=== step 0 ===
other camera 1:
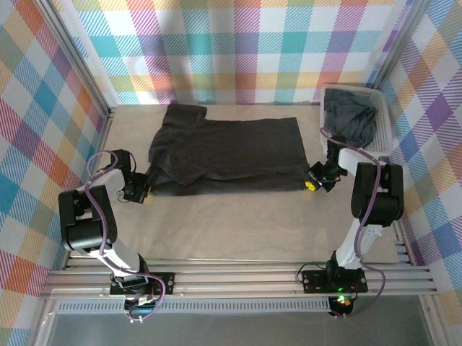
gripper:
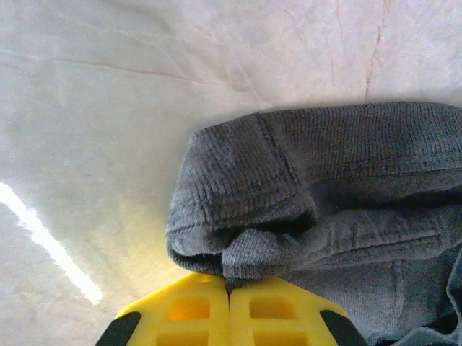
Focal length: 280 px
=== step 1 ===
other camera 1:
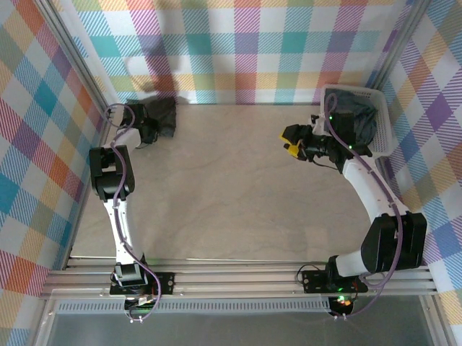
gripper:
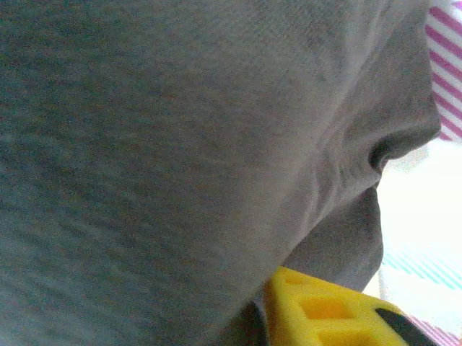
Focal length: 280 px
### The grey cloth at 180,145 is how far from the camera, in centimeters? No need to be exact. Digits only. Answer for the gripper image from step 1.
6

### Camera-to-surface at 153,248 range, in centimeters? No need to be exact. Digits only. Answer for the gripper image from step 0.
9

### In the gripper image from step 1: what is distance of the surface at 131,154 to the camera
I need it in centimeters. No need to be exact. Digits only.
6

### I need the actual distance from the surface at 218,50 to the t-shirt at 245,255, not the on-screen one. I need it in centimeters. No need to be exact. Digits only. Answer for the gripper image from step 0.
5

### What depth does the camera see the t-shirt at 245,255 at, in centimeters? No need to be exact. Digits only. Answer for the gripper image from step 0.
8

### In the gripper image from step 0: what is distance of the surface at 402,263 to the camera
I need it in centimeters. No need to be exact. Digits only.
11

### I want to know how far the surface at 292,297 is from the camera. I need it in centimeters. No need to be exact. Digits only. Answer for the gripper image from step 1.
7

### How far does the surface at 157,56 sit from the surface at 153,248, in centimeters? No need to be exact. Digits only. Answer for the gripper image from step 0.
6

